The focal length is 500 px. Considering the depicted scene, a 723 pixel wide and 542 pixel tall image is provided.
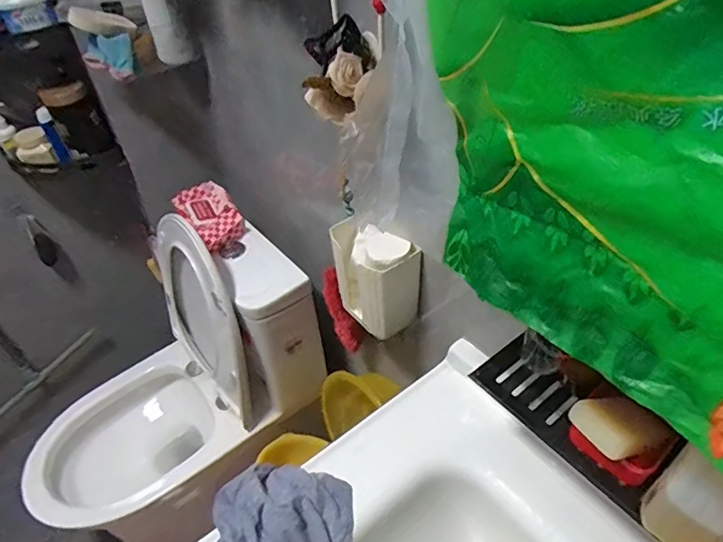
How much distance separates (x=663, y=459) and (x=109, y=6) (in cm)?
109.4

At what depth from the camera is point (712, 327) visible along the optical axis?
27.6 cm

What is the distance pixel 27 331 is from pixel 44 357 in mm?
87

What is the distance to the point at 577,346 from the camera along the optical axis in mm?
363

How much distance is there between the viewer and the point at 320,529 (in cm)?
61.2

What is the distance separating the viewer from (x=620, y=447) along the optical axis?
458 mm

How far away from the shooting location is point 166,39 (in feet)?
3.292

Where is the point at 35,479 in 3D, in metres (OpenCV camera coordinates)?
(-0.686, 0.440, 1.082)

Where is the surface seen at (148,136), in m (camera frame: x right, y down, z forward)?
(-0.491, -0.312, 1.180)

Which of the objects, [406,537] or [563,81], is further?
[406,537]

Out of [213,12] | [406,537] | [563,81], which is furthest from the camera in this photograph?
[213,12]

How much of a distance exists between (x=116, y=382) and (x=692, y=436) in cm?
125.3

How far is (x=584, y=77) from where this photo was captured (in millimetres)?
268

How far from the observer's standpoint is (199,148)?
127.8 centimetres

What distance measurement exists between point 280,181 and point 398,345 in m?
0.473

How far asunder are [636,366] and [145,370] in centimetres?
120.8

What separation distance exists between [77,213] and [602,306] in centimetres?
129.7

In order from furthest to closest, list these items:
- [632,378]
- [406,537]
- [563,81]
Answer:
[406,537] → [632,378] → [563,81]

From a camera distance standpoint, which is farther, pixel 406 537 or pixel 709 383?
pixel 406 537

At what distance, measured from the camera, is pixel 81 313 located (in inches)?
58.11

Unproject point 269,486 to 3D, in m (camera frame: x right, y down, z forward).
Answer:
(-0.113, 0.266, 0.625)

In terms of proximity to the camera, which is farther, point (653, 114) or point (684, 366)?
point (684, 366)

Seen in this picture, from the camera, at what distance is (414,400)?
0.731m
